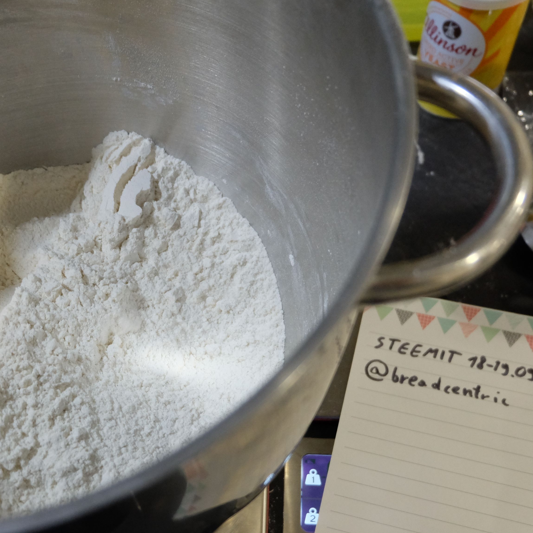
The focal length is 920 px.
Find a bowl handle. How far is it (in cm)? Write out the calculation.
Pixel: (500, 207)
Edges: (441, 292), (495, 94)
Apparent size = √((495 - 441)² + (292 - 94)²) = 205 px
Real size ≈ 8.2 cm
Distance from the camera = focal length × real size / apparent size = 920 × 8.2 / 205 = 36.8 cm
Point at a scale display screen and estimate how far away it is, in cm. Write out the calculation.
Pixel: (312, 489)
Edges: (306, 531), (317, 455)
Apparent size = √((317 - 306)² + (531 - 455)²) = 77 px
Real size ≈ 4.1 cm
Distance from the camera = focal length × real size / apparent size = 920 × 4.1 / 77 = 49.0 cm
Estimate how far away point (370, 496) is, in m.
0.48
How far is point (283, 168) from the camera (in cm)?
52.7
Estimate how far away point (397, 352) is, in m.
0.52
